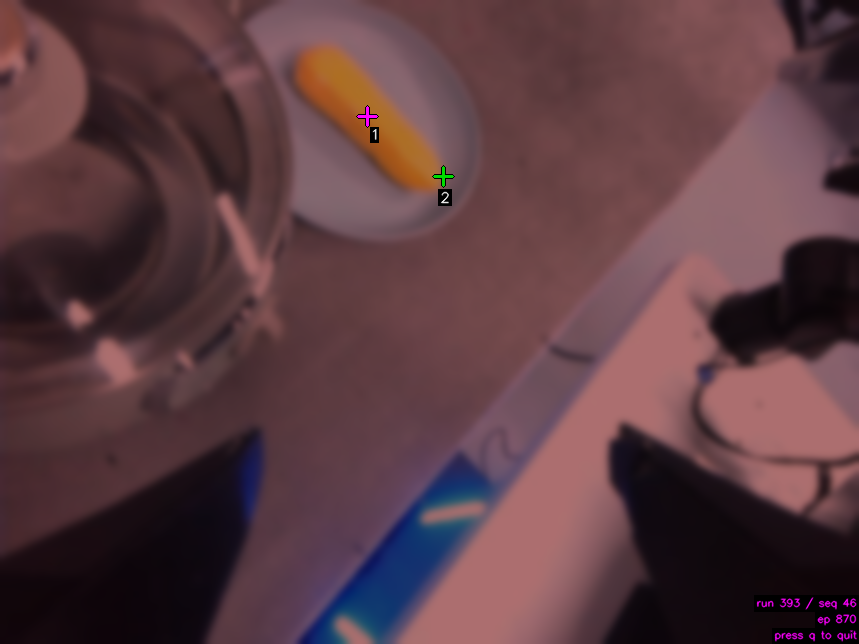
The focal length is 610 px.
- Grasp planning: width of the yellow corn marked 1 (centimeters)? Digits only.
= 3.9
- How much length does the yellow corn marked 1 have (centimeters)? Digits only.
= 13.5
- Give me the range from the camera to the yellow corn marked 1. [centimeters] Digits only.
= 43.9
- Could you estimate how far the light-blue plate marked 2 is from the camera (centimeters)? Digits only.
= 48.5
